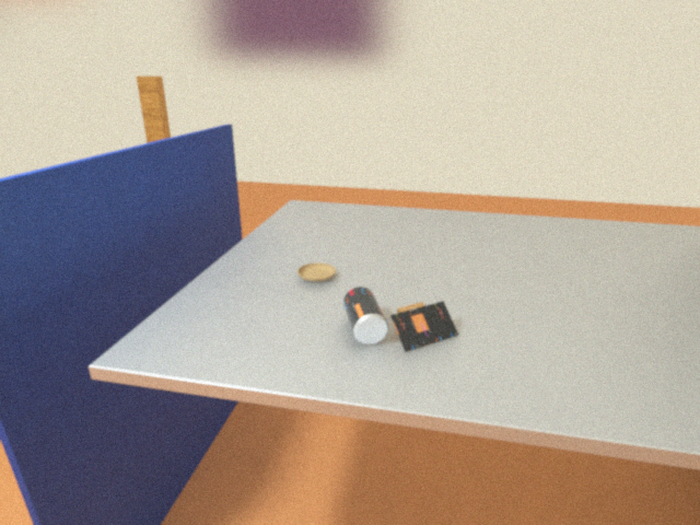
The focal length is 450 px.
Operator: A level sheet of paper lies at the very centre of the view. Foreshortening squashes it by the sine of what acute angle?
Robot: Approx. 23°.
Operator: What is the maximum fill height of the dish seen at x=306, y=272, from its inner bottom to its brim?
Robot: Approx. 0.5 inches.
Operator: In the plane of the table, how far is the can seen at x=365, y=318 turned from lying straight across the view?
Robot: Approx. 79°.
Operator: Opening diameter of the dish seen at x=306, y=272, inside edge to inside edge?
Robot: Approx. 3.6 inches.
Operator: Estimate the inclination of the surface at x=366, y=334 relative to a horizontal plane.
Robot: Approx. 90°.
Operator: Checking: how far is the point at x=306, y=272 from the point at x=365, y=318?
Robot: Approx. 14.0 inches.
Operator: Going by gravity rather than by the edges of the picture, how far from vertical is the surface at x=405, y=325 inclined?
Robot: Approx. 48°.
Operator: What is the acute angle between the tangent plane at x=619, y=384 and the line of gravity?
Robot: Approx. 90°.
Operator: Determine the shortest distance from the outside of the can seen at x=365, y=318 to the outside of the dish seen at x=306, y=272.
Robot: Approx. 6.3 inches.
